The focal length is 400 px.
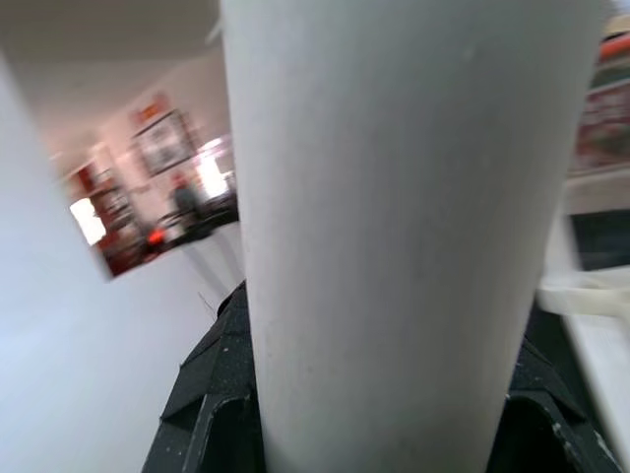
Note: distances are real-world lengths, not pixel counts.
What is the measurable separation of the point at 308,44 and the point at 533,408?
60mm

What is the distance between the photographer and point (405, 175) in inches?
1.79

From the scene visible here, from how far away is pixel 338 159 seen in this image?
4.6cm

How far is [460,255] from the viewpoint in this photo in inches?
1.91

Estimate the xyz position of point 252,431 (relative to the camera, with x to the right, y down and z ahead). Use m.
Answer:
(-0.010, 0.030, 0.061)

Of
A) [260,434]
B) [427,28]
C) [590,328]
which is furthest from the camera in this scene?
[590,328]

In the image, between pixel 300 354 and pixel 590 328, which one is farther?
pixel 590 328

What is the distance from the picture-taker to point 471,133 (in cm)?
4.4

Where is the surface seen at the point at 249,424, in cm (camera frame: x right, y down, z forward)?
(-1.0, 2.9, 6.1)

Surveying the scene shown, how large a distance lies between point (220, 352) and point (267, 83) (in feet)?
0.147

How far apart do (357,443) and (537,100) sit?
50 mm

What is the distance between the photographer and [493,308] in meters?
0.052

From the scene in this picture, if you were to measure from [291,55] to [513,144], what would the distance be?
27mm

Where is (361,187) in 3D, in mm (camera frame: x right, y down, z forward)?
(5, -5, 47)

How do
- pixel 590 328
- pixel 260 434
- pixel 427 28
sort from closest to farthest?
pixel 427 28 < pixel 260 434 < pixel 590 328

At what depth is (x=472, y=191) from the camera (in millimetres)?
46

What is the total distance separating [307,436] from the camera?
5.6cm

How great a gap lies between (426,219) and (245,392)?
0.037 meters

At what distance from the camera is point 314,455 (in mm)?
57

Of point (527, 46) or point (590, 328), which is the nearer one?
point (527, 46)

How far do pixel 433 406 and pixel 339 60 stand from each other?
4.6cm

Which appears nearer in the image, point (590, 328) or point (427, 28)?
point (427, 28)

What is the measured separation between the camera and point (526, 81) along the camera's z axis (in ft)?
0.143
